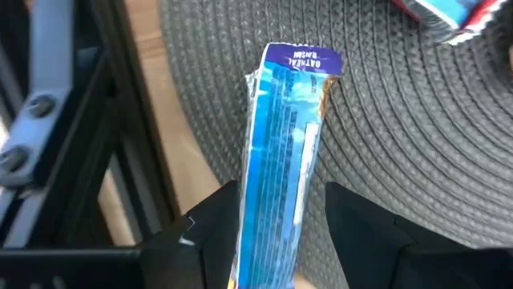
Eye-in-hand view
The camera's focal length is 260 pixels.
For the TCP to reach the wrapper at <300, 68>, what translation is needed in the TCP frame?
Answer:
0.5 cm to the right, then 5.0 cm up, then 0.1 cm forward
